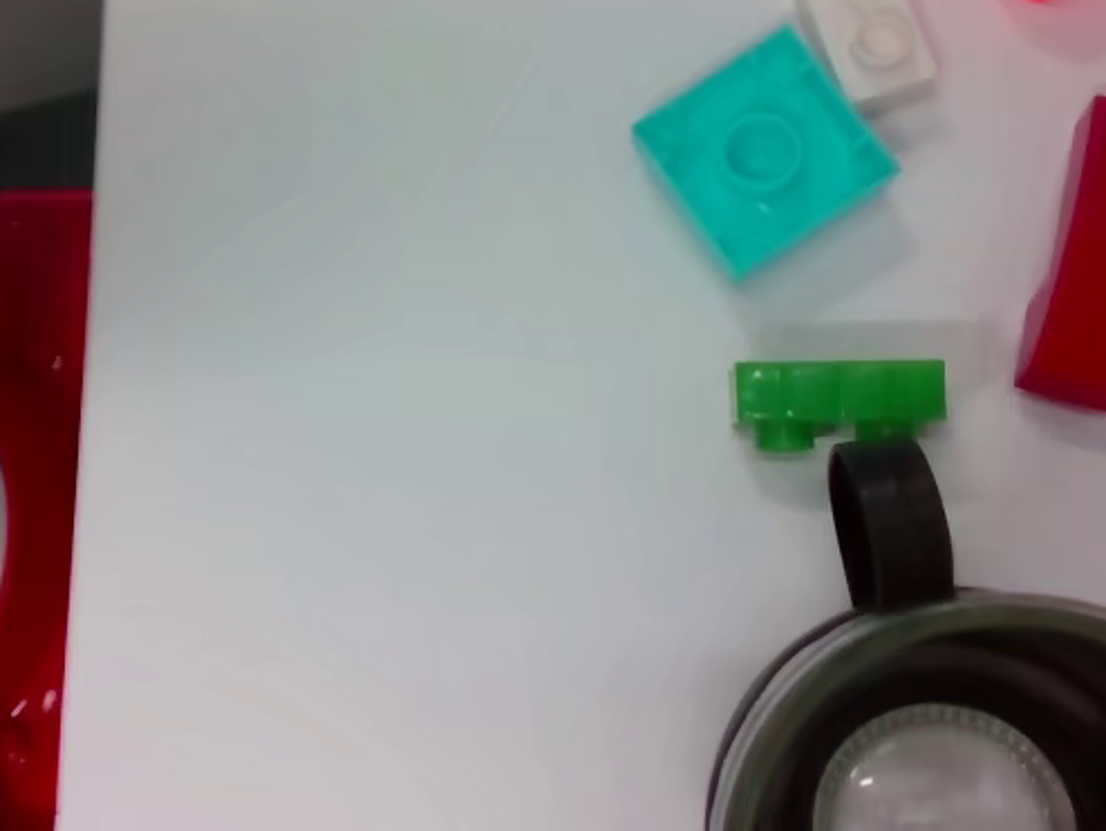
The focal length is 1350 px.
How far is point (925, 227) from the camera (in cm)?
23.2
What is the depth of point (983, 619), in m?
0.19
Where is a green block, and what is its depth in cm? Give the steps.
Location: (791, 404)
Opposite edges: (735, 406), (945, 406)
Apparent span = 945 − 735 = 210 px
Actual span ≈ 3.2 cm
Depth = focal length × actual span ÷ apparent span = 1350 × 3.2 ÷ 210 = 20.6 cm
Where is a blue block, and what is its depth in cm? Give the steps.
Location: (760, 148)
Opposite edges: (681, 207), (843, 98)
Apparent span = √((843 − 681)² + (207 − 98)²) = 195 px
Actual span ≈ 3.3 cm
Depth = focal length × actual span ÷ apparent span = 1350 × 3.3 ÷ 195 = 22.8 cm
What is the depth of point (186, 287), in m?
0.25
